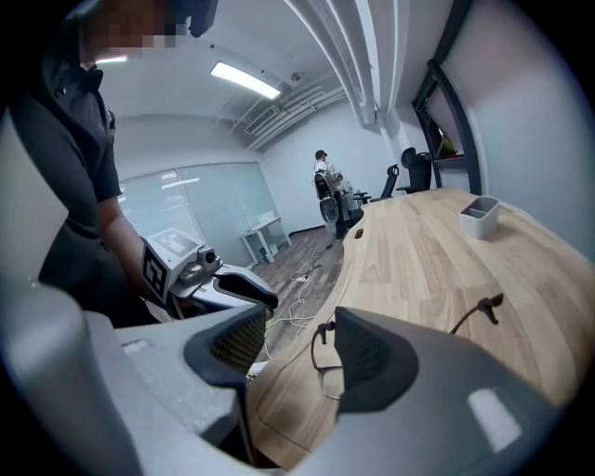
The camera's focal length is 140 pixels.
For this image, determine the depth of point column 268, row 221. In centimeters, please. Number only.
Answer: 299.4
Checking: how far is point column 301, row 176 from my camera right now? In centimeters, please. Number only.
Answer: 357.7
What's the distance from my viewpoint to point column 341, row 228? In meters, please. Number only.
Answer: 2.834
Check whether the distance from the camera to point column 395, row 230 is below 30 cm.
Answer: No.
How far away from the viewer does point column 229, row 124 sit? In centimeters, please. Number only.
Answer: 291.1
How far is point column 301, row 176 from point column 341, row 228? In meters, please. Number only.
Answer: 1.822
